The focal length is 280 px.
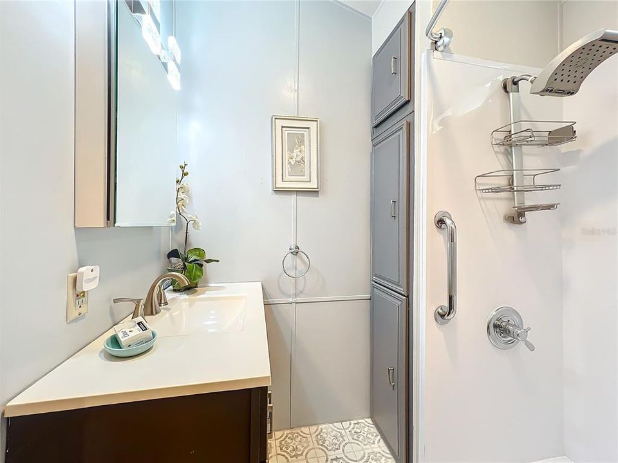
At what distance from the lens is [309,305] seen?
69.1 inches

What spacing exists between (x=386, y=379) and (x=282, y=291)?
0.76 m

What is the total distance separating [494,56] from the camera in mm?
1281

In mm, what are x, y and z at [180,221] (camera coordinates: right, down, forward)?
(-749, -57, 1623)

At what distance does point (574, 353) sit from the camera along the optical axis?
4.31 ft

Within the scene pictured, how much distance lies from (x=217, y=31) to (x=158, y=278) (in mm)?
1468

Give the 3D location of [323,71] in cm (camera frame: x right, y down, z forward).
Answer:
(9, -101, 176)

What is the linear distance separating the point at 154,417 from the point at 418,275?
1061mm

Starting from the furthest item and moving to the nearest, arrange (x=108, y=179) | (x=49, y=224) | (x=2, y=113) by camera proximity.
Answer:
1. (x=108, y=179)
2. (x=49, y=224)
3. (x=2, y=113)

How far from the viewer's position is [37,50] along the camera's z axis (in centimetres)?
67

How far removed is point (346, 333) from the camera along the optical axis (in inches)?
70.9

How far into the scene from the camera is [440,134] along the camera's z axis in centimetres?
121

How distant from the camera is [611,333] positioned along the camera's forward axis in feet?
3.88

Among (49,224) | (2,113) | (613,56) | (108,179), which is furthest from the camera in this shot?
(613,56)

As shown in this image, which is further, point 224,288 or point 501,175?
point 224,288

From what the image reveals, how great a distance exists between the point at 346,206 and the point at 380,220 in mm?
263

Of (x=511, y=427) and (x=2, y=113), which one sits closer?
(x=2, y=113)

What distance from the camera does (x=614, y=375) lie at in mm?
1170

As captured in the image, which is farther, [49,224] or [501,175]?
[501,175]

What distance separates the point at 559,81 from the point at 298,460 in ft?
6.83

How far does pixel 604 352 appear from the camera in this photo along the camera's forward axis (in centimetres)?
120

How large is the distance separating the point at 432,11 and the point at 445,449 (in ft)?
6.20

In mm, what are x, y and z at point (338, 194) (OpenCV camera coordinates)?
(187, -236, 1786)
